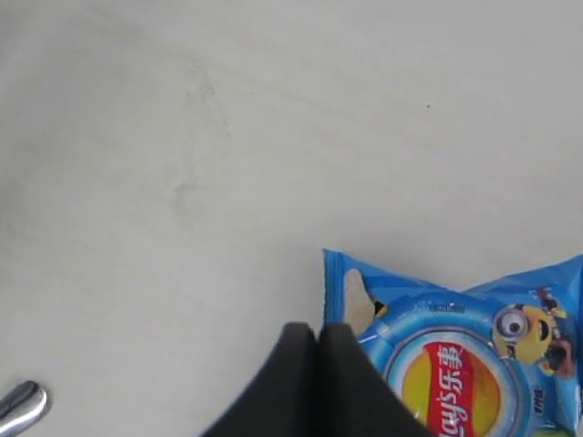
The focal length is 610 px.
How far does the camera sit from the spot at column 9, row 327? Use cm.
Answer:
Roughly 30.5cm from the viewpoint.
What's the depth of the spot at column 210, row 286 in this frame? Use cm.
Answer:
Roughly 30.8cm from the viewpoint.
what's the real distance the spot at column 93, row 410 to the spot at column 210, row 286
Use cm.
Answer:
About 7.8cm, straight-line.
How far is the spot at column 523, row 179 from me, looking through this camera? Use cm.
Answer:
32.3cm, roughly.
